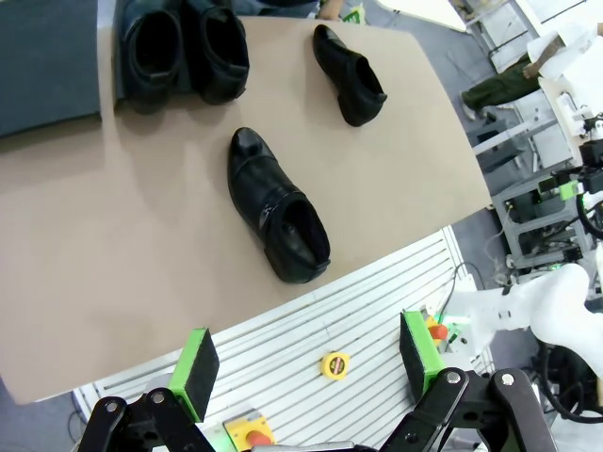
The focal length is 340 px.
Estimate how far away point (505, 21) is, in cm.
311.4
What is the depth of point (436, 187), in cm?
79.5
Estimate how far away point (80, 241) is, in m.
0.421
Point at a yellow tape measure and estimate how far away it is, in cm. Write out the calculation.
Pixel: (334, 363)
Endpoints: (330, 379), (337, 351)
Size in pixels = sqrt((337 - 330)^2 + (379 - 351)^2) = 29 px
Physical size: about 6.2 cm
Depth = focal length * physical size / size in pixels = 340 * 6.2 / 29 = 72.7 cm
